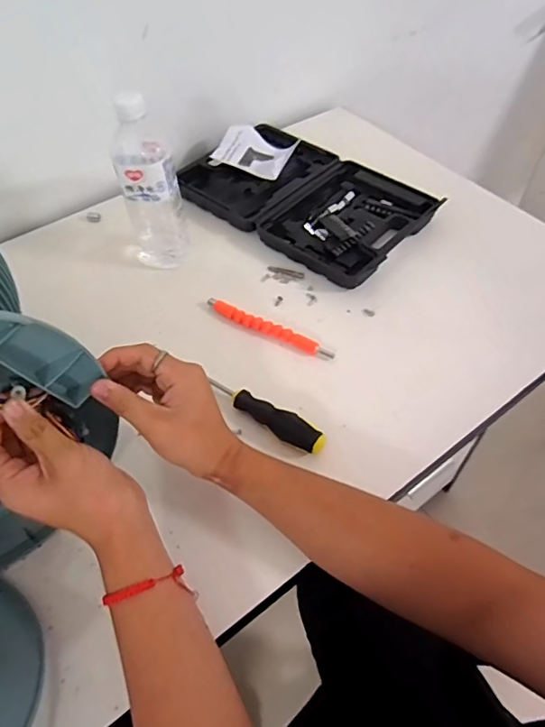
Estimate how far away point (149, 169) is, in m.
0.590
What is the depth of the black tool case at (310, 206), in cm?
75.5
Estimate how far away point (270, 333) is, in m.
0.611
